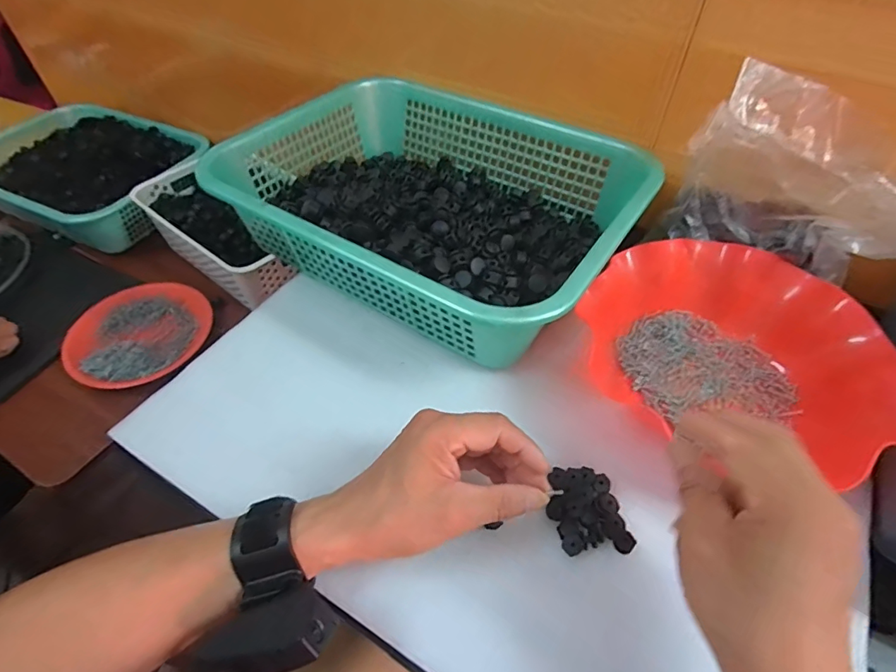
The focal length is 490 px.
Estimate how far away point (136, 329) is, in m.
0.697
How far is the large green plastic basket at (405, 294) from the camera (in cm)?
50.3
